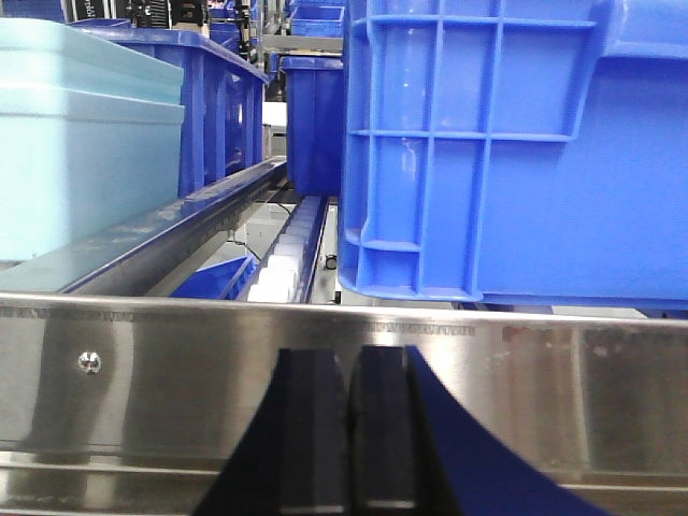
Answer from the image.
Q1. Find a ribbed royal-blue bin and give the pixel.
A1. (517, 149)

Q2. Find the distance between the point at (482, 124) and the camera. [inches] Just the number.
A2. 9.7

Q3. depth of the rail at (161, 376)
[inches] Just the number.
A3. 7.6

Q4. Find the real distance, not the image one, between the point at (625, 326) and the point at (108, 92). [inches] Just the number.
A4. 12.8

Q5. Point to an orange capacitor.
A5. orange capacitor not visible

